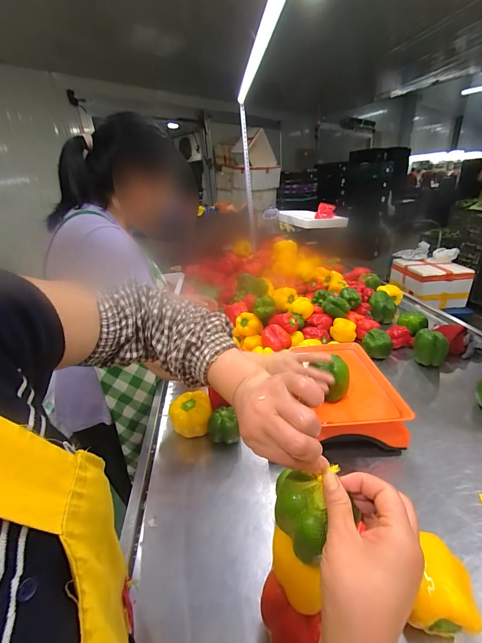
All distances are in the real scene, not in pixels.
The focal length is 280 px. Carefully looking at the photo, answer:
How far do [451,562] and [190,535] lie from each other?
1.268 feet

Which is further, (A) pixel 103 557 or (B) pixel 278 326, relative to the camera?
(B) pixel 278 326

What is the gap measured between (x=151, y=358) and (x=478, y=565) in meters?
0.57

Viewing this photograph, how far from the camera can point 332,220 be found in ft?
6.94

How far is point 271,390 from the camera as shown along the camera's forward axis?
271 millimetres

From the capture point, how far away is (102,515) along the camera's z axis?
0.23 m

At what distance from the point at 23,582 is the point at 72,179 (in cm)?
77.3

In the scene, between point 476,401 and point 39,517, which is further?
point 476,401

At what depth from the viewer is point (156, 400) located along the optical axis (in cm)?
85.3

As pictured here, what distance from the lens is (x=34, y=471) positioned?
194 millimetres

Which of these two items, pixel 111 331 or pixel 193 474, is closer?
pixel 111 331

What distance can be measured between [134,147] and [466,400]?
1.11 metres

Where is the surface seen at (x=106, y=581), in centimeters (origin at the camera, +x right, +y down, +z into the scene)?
(-10.3, 19.9, 21.7)

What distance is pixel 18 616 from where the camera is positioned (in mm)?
161

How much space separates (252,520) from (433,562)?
269 millimetres

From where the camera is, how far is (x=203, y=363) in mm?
336

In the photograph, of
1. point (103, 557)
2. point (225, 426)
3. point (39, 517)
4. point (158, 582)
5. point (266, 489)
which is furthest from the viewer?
point (225, 426)

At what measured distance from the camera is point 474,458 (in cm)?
58.4

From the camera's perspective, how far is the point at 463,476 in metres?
0.55

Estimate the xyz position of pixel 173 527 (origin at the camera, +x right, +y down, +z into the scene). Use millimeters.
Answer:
(-119, 365, 503)

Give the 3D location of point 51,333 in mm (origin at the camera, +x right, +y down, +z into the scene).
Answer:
(-176, 11, 264)

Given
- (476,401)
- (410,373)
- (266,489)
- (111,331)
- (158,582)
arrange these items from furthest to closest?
(410,373) > (476,401) > (266,489) > (158,582) > (111,331)

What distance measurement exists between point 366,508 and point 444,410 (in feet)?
2.04
